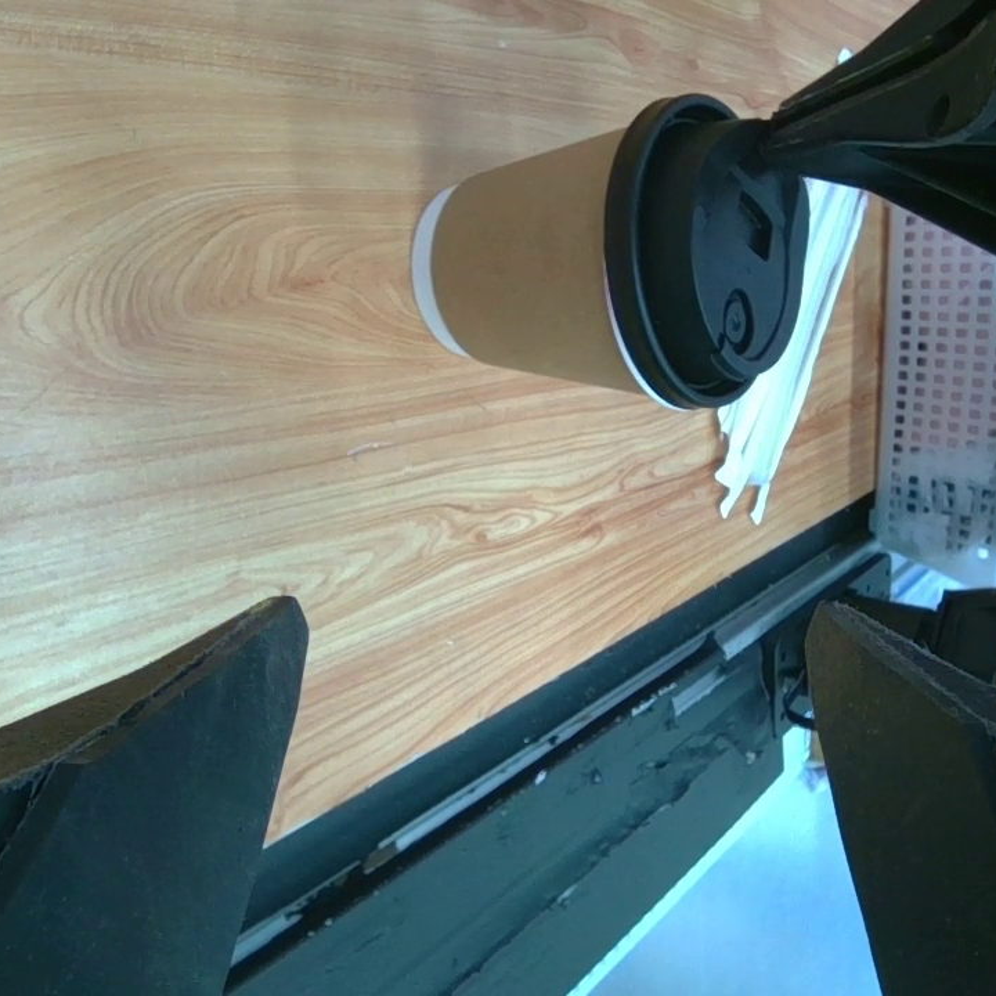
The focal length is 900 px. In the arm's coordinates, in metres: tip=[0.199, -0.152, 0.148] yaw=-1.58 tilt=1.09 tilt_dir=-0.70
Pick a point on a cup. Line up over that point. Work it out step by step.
Cup: pixel (610, 253)
Spot straight below the gripper: (141, 530)
Error right in the image ≈ 0.082 m
Error up in the image ≈ 0.074 m
Image right, in the arm's axes = (cos(yaw), sin(yaw)) = (cos(-1.58), sin(-1.58)) = (-0.009, -1.000)
Image up, in the arm's axes = (-sin(yaw), cos(yaw)) = (1.000, -0.009)
Move = error right * image right + error up * image up = 0.082 * (-0.009, -1.000) + 0.074 * (1.000, -0.009) = (0.073, -0.083) m
Goal = tip + move = (0.199, -0.152) + (0.073, -0.083) = (0.272, -0.235) m
Length of the move = sqrt(0.073^2 + (-0.083)^2) = 0.111 m
Lined up already (within 0.02 m)? 0.111 >= 0.02, so no
